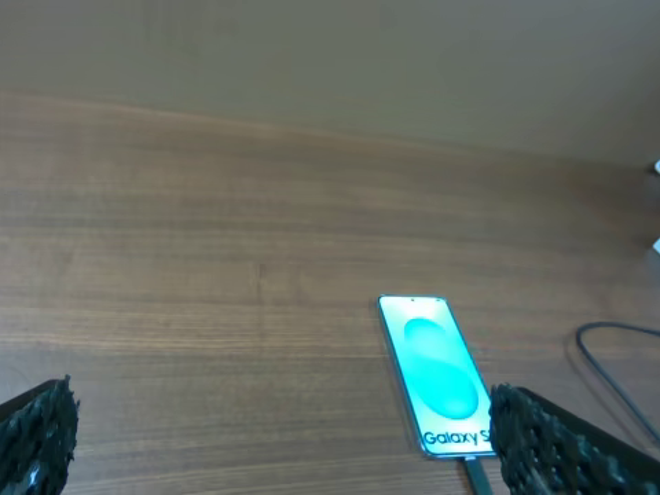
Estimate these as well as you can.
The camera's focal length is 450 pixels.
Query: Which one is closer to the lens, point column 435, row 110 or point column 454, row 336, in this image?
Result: The nearer one is point column 454, row 336.
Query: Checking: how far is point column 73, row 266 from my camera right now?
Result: 14.2 inches, roughly.
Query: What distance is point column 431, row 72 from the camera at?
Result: 24.8 inches, roughly.
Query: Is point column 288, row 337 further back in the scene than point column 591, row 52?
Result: no
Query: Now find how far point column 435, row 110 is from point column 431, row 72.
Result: approx 2.5 inches
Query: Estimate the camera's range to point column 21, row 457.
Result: I'd say 2.9 inches.
